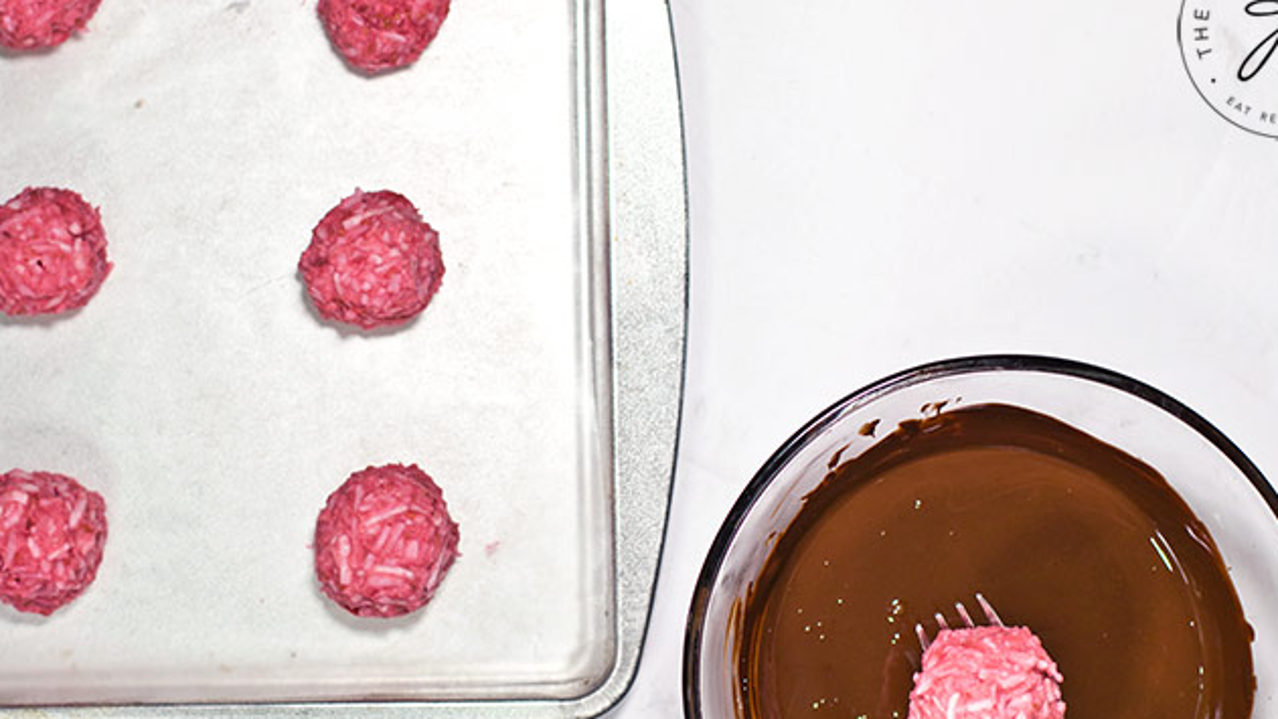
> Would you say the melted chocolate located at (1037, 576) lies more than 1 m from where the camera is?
no
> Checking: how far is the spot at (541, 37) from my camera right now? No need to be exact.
roughly 0.60 m
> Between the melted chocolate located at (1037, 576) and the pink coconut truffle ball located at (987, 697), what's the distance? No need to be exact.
roughly 0.03 m
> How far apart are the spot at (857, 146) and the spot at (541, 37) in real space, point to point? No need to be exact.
roughly 0.08 m
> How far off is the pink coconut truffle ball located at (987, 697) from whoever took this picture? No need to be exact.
roughly 0.54 m
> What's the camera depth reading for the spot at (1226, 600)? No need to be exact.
roughly 0.57 m
